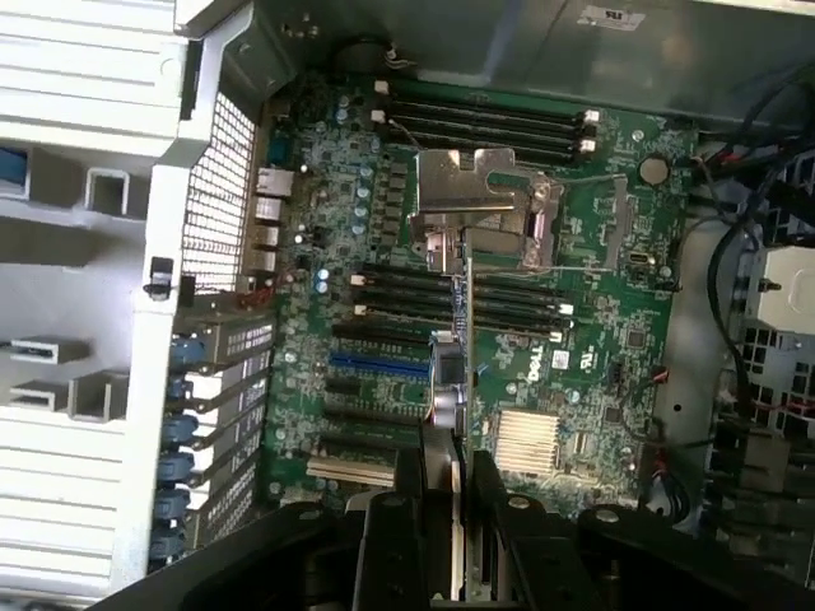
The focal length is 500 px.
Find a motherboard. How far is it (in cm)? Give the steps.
Location: (569, 321)
Edge pixels: (275, 284), (666, 326)
Size in pixels = √((666 − 275)² + (326 − 284)²) = 393 px
Actual size ≈ 28.6 cm
Depth = focal length × actual size / size in pixels = 500 × 28.6 / 393 = 36.4 cm
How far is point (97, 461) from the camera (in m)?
0.401
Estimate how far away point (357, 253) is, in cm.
36.6
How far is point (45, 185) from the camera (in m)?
0.358
